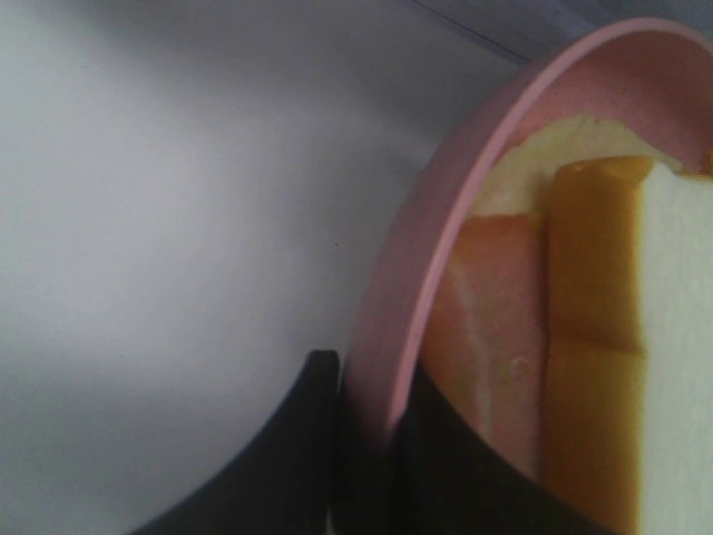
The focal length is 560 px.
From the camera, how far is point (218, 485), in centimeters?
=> Its depth is about 7.0 cm.
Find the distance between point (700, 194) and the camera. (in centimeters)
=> Estimated at 12.7 cm.
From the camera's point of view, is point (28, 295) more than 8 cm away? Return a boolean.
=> true
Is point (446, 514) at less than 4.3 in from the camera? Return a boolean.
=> true
